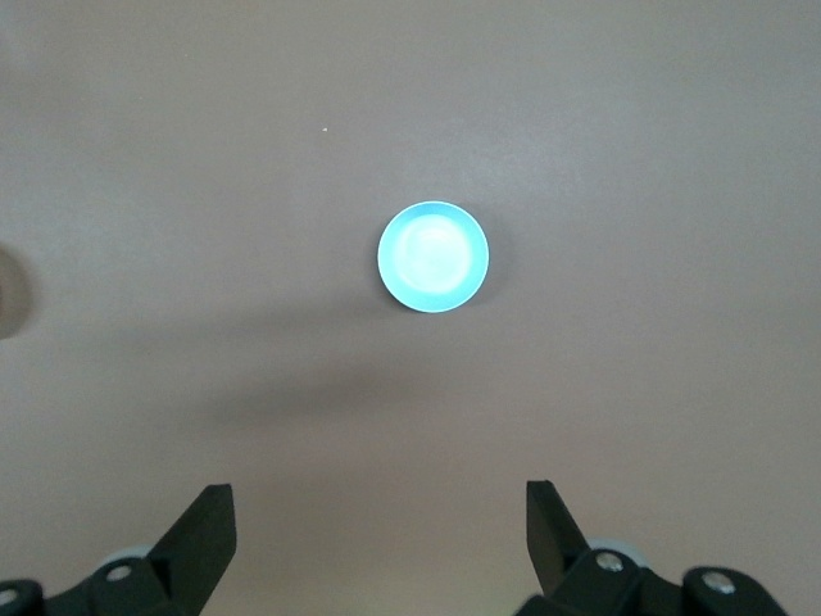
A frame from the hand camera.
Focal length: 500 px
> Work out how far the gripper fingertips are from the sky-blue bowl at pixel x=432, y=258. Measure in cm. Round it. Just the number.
43
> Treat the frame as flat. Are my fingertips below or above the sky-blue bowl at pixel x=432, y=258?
below
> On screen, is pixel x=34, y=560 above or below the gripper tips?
below
